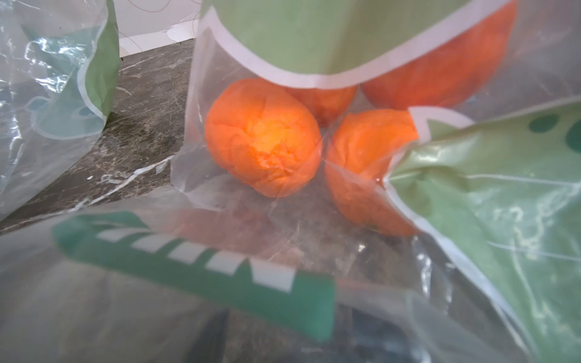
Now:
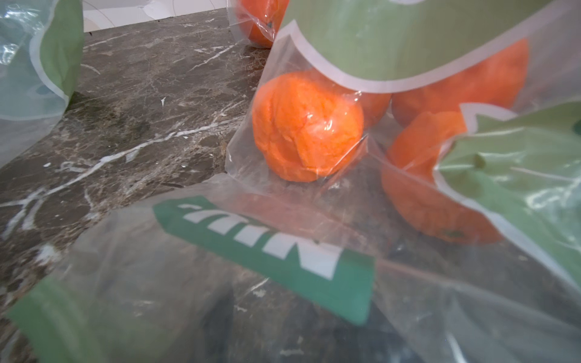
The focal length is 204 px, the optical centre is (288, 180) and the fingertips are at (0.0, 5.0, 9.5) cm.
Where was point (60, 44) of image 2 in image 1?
[101, 72]
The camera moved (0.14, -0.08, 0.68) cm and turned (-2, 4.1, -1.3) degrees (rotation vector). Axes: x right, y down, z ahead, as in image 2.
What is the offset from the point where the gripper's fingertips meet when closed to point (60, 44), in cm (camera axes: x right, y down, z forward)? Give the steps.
In image 1: (101, 72)
Lens distortion: small
Without the rotation = (101, 72) rotated by (2, -4.1, 1.3) degrees = (71, 49)
Parallax in x = 71 − 60 = 11 px
Pixels from centre = 71 − 288 = -217 px
Depth = (focal length × move right − pixels from centre × move ahead) ÷ parallax = (204 × 0.14 − (-217) × 0.68) ÷ 11 = (28.56 − (-147.56)) ÷ 11 = 176.12 ÷ 11 = 16.0 cm
Right of the camera ≈ -18.0 cm
Down from the camera ≈ -10.0 cm
From the fingertips = (right, down, depth) − fingertips = (-18.0, -10.0, 16.0) − (0.0, 5.0, 9.5) = (-18.0, -15.0, 6.5) cm
Between the fingers? no
